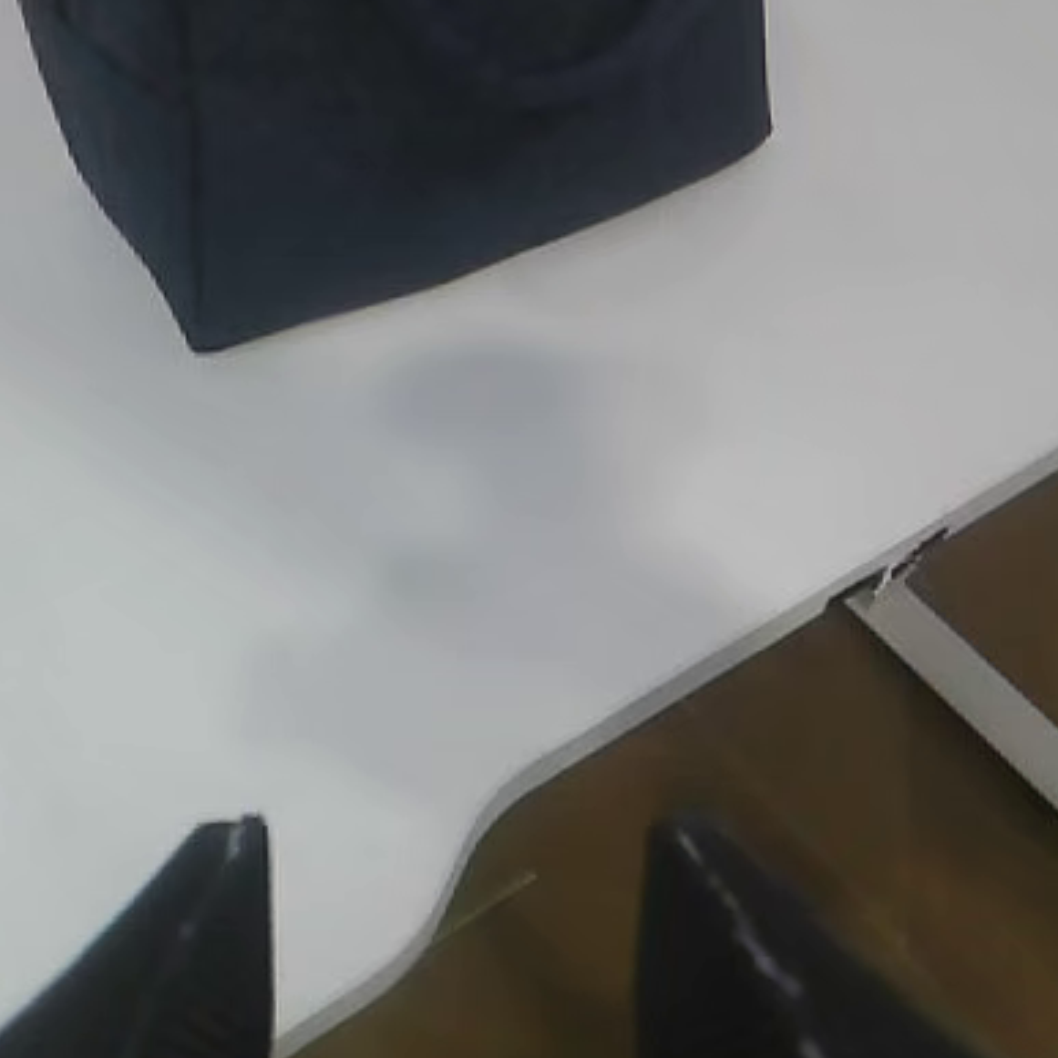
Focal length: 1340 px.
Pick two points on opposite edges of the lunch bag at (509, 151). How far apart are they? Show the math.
Physical span ~ 22.3 cm
Edges: (69, 151), (750, 151)
Apparent span = 750 - 69 = 681 px
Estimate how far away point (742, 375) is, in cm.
40.7
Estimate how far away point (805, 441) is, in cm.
39.1
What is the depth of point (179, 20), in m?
0.31
